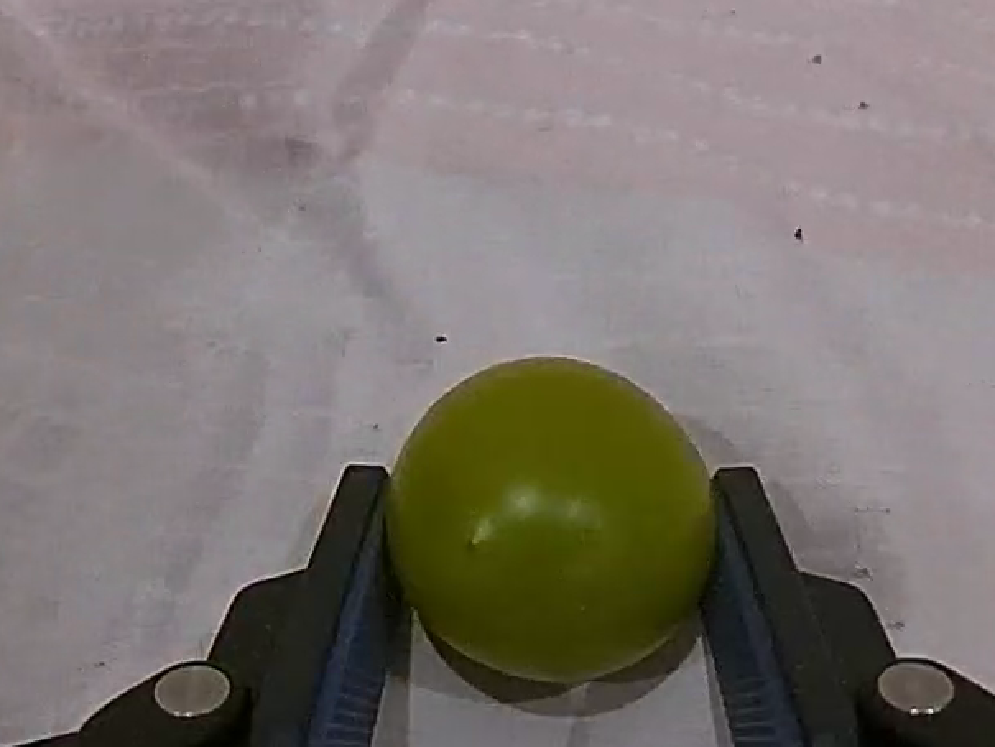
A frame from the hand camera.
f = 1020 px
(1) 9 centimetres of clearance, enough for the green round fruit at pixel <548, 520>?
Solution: Yep
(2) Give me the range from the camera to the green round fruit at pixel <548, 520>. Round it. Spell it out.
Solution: Ten centimetres
